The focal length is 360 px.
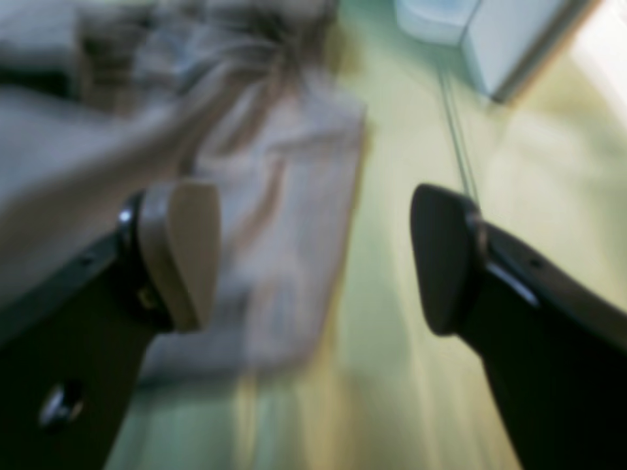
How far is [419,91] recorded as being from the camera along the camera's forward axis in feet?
1.000

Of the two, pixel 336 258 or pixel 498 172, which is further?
pixel 498 172

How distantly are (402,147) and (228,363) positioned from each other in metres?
0.191

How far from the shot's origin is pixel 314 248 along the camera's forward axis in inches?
8.27

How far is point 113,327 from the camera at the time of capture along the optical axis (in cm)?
7.2

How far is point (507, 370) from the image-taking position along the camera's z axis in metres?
0.069

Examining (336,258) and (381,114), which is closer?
(336,258)

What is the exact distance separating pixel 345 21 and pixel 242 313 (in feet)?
0.989

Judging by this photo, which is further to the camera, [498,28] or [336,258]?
[498,28]

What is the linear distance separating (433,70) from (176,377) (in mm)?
319

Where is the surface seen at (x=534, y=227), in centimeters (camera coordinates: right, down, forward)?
(15.2, -0.5, 24.4)

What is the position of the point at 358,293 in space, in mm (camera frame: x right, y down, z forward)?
(25, 33, 203)

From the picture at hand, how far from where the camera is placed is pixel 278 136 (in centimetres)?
24.9

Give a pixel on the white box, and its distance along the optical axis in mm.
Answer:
[482, 38], 309 mm

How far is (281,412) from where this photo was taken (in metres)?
0.168

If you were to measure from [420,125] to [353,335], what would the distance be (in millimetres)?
180

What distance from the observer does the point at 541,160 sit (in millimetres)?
278

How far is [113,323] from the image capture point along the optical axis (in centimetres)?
7.2
